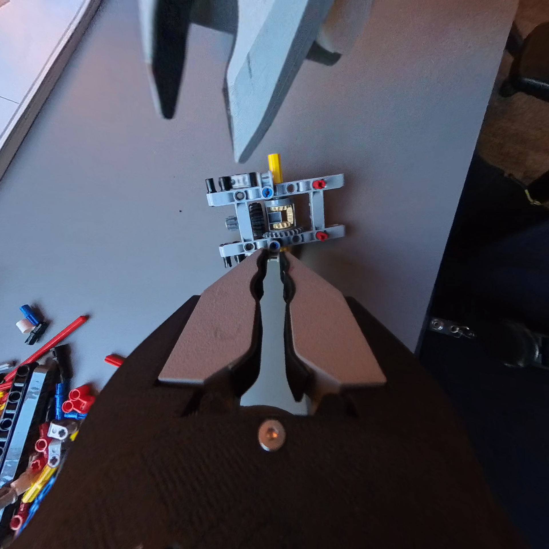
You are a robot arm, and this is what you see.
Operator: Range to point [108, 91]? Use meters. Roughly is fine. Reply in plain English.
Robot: The distance between the lens and point [108, 91] is 0.19m.
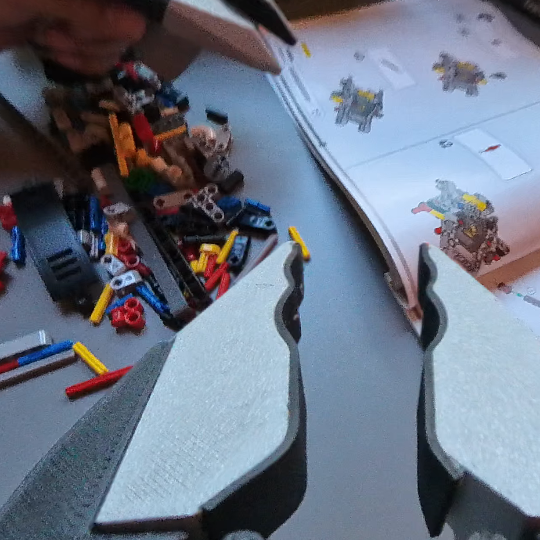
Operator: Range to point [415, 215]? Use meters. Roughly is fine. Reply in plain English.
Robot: The distance between the lens and point [415, 215] is 0.24m.
